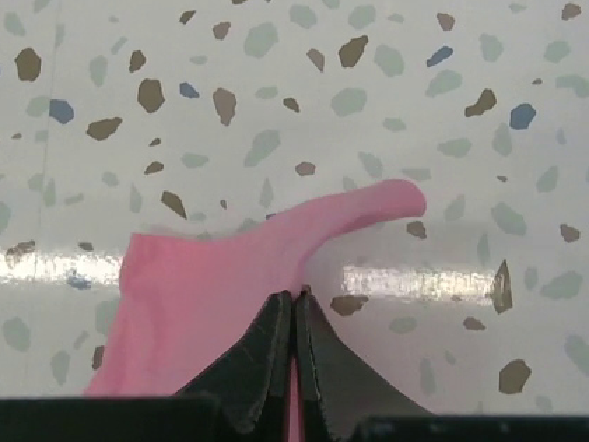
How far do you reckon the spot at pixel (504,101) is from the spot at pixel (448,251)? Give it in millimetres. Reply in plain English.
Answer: I'd say 85 millimeters.
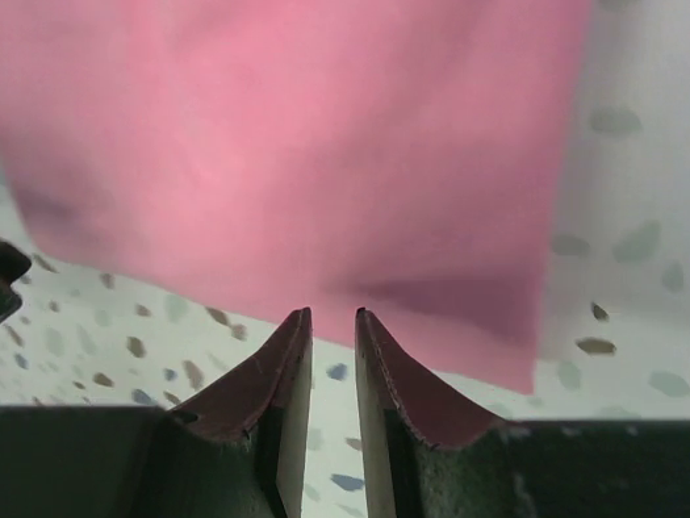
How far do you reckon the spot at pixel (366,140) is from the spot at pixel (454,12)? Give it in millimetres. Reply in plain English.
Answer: I'd say 47 millimeters.
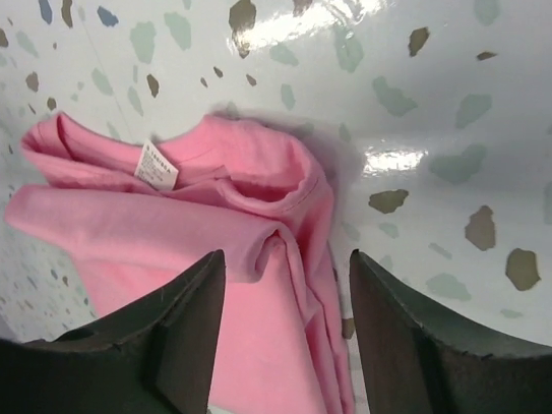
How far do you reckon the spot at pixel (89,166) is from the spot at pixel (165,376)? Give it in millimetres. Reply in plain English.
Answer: I'd say 236 millimeters.
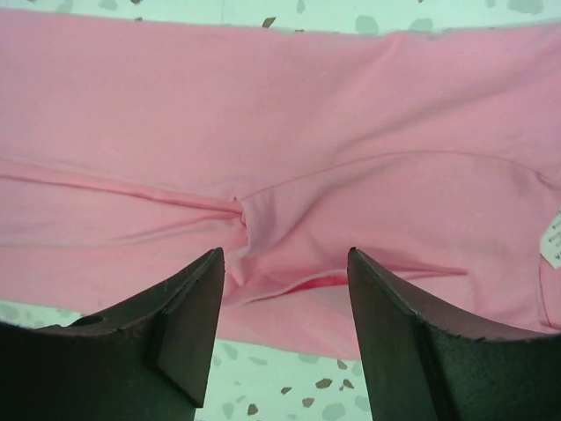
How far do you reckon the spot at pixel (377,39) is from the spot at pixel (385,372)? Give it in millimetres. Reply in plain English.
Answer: I'd say 198 millimeters.
